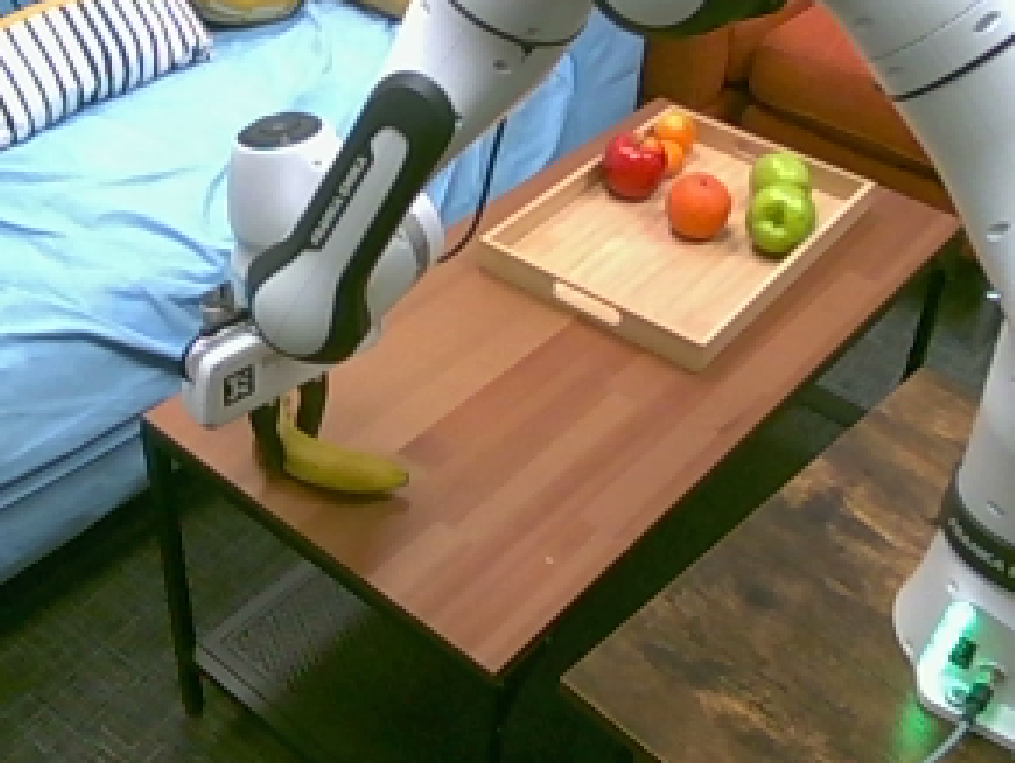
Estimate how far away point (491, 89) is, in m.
0.92
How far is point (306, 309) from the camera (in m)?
1.00
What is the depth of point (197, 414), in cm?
116.0
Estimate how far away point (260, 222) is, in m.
1.09
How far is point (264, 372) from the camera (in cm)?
118.1
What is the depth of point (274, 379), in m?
1.19
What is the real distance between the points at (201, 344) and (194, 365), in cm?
1.9
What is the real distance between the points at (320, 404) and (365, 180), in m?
0.37
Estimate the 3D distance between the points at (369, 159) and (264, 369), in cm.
30.2
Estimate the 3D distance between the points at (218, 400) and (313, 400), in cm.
11.9
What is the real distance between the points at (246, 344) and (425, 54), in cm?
34.3
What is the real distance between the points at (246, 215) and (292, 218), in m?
0.04
